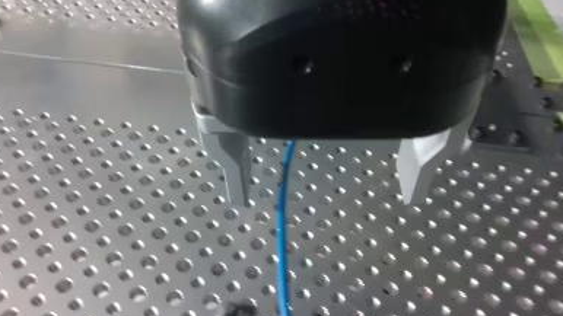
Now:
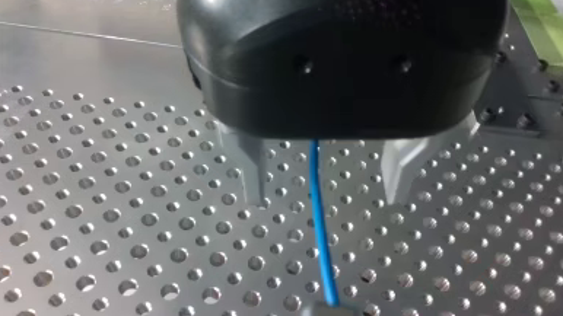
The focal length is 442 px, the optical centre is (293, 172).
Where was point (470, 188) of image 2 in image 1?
[457, 203]
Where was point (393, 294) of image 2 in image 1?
[378, 303]
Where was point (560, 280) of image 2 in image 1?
[541, 290]
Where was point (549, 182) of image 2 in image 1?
[536, 196]
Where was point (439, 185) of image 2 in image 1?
[429, 200]
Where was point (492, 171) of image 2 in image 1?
[480, 186]
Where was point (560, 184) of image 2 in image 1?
[547, 198]
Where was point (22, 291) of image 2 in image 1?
[45, 297]
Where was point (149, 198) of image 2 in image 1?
[159, 214]
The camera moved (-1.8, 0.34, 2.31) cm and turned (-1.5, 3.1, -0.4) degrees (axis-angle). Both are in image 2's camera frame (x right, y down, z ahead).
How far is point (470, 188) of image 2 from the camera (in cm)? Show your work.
Same point in image 1: (457, 203)
Lens distortion: small
Corrected for the turn = (457, 203) rotated by (1.5, -3.1, 0.4) degrees = (430, 192)
Disparity in x = 430 - 470 = -40 px
Pixels from centre = 430 - 293 = 137 px
Depth = (focal length × move right - pixels from centre × move ahead) / disparity = (442 × (-1.8) - 137 × 2.31) / (-40) = (-795.6 - 316.47) / (-40) = -1112.07 / (-40) = 27.8 cm
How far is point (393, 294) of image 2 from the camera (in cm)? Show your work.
Same point in image 1: (378, 303)
Lens distortion: small
Corrected for the turn = (378, 303) rotated by (1.5, -3.1, 0.4) degrees = (352, 290)
Disparity in x = 352 - 393 = -41 px
Pixels from centre = 352 - 293 = 59 px
Depth = (focal length × move right - pixels from centre × move ahead) / disparity = (442 × (-1.8) - 59 × 2.31) / (-41) = (-795.6 - 136.29) / (-41) = -931.89 / (-41) = 22.7 cm
